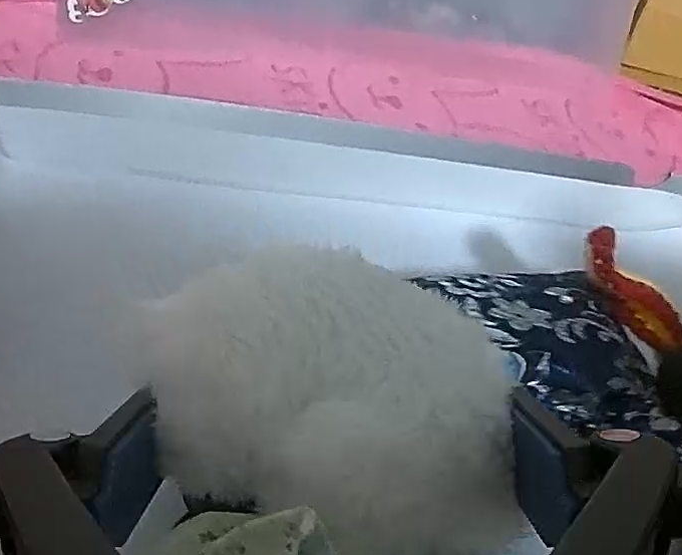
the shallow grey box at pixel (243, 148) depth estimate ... 25.5 centimetres
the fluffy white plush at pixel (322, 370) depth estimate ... 13.7 centimetres
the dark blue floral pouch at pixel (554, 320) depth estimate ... 21.0 centimetres
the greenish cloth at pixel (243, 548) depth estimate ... 11.7 centimetres
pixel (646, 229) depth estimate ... 30.6 centimetres
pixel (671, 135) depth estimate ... 40.9 centimetres
